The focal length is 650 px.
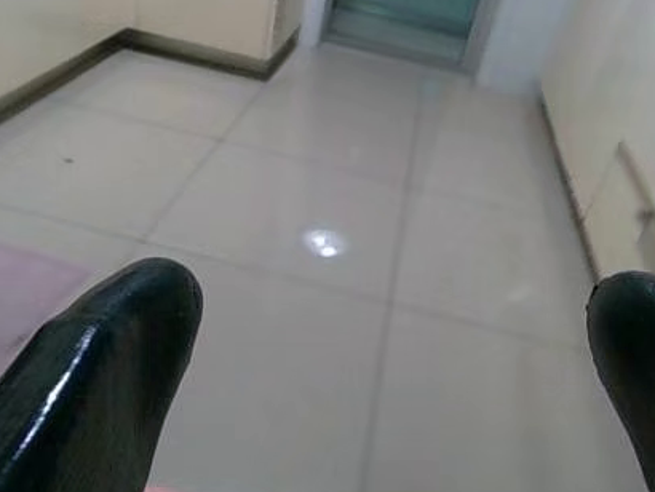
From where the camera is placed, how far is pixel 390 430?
3.568 feet

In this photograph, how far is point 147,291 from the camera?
9.1 cm

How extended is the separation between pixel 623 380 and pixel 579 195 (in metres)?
1.631

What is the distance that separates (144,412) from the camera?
8.1 centimetres

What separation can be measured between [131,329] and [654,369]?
67 mm

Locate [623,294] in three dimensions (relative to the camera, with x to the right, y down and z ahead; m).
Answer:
(0.043, 0.007, 0.094)

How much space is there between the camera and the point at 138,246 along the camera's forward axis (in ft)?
4.452

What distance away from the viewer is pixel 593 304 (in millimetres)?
105

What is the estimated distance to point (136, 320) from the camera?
84 millimetres

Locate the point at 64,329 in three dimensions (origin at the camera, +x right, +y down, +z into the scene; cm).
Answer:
(-3.0, 1.0, 7.5)

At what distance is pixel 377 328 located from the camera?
1278 mm

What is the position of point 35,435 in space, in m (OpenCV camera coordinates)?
(-0.028, 0.018, 0.063)

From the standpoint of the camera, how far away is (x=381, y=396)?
1142 mm

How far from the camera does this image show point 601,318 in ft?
0.327
